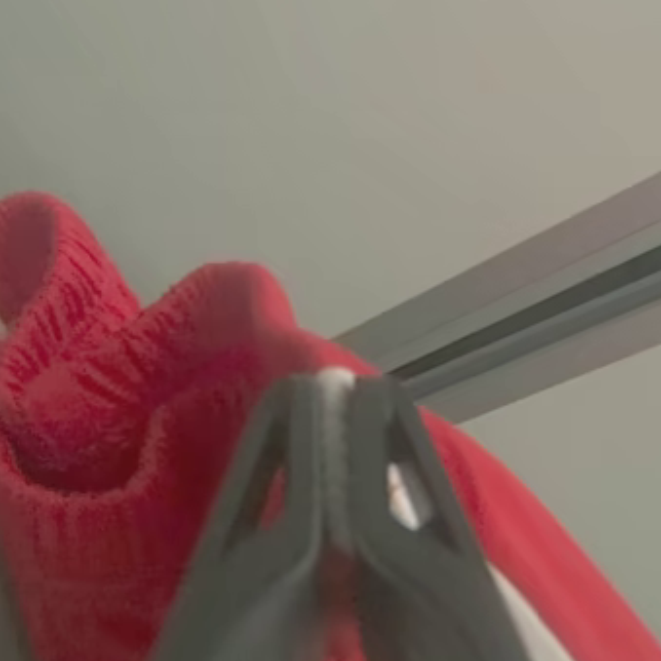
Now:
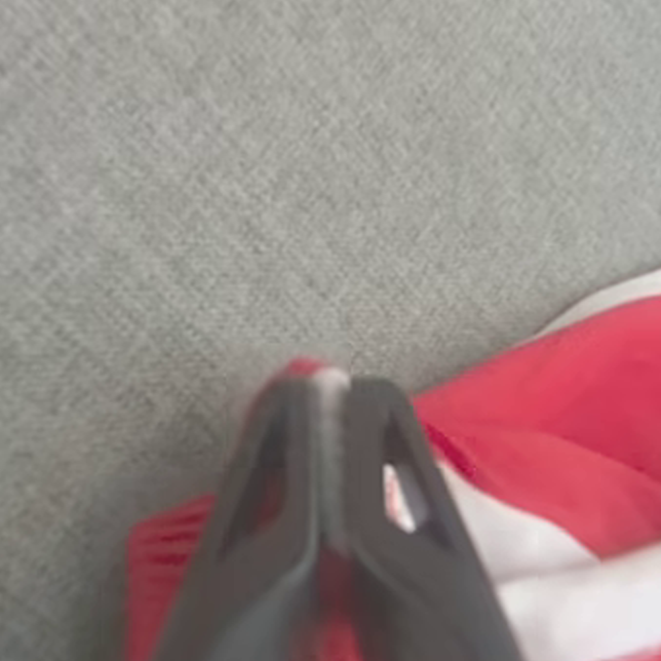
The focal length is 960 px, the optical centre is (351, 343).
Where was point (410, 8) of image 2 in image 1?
out of view
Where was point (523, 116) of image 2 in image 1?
out of view
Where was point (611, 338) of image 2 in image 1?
out of view
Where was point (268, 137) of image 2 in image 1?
out of view
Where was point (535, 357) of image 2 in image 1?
out of view
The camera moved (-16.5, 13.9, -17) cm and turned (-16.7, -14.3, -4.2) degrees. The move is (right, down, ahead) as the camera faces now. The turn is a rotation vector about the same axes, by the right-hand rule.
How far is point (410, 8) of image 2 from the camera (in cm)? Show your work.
In image 1: out of view, so can't triangulate
Depth ≈ 16.4 cm
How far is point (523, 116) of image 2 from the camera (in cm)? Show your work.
In image 1: out of view, so can't triangulate
Depth ≈ 18.0 cm
